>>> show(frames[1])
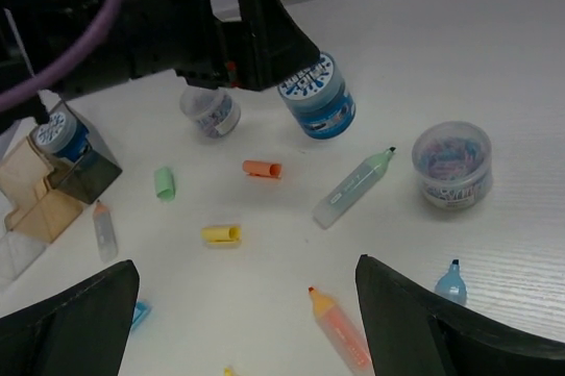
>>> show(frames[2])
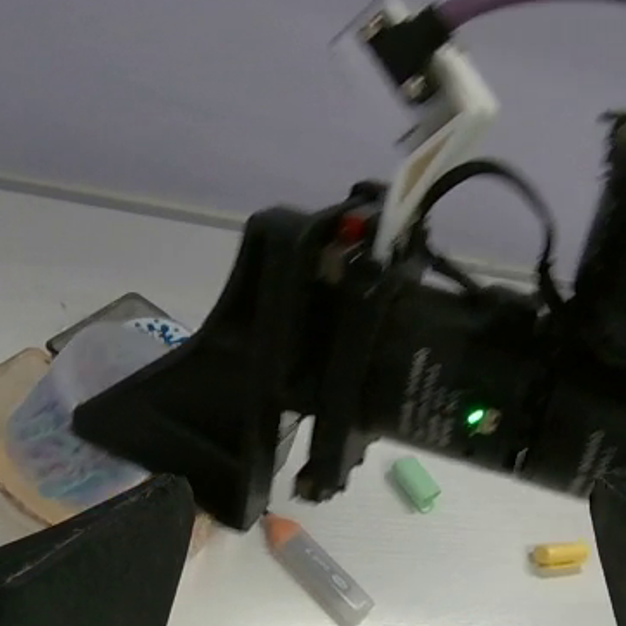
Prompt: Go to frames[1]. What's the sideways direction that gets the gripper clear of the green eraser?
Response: right

